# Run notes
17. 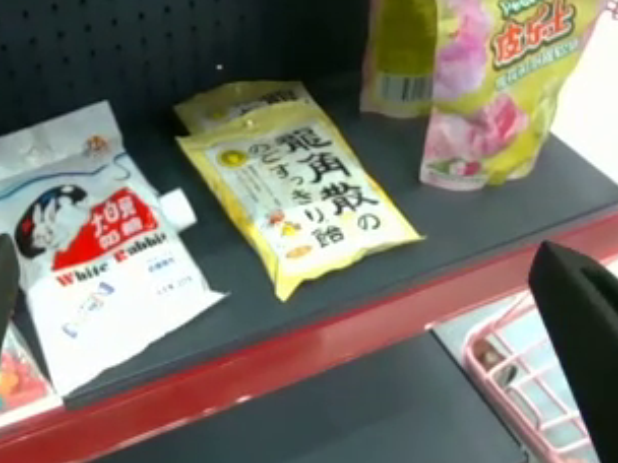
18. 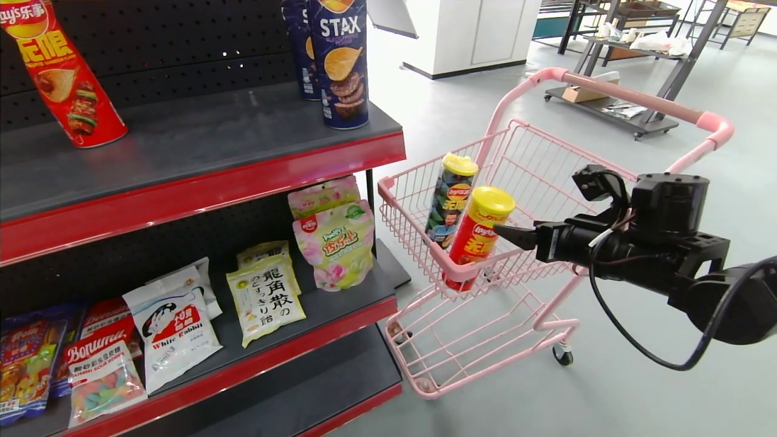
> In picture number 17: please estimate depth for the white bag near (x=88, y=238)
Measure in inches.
18.7 inches
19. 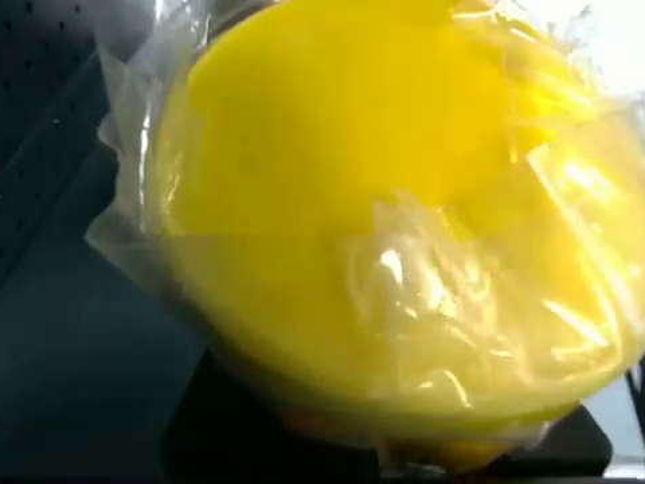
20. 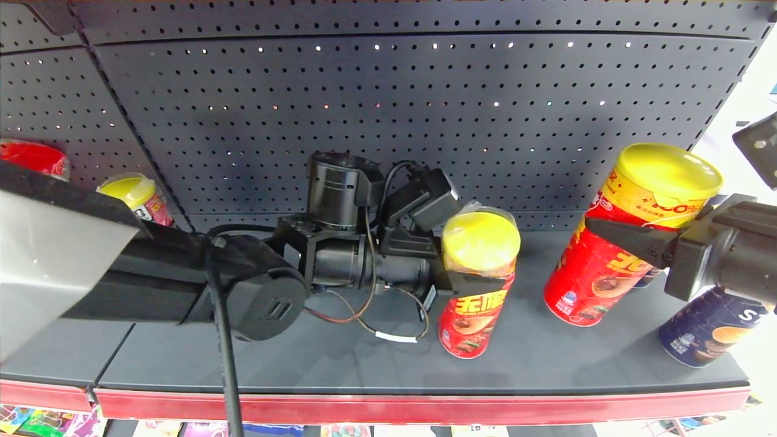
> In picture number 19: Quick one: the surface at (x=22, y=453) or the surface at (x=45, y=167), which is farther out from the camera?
the surface at (x=45, y=167)
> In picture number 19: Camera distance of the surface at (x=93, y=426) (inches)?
9.2 inches
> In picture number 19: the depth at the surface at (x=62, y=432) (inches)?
9.1 inches
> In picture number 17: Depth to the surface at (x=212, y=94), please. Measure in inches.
26.2 inches
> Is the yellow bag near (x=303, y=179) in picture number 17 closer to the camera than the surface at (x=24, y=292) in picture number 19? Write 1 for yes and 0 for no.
0
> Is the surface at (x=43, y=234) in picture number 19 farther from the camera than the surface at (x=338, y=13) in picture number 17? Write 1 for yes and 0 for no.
0
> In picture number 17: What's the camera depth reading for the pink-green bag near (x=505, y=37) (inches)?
21.4 inches
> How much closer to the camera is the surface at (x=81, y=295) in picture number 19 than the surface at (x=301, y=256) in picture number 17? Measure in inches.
9.0 inches
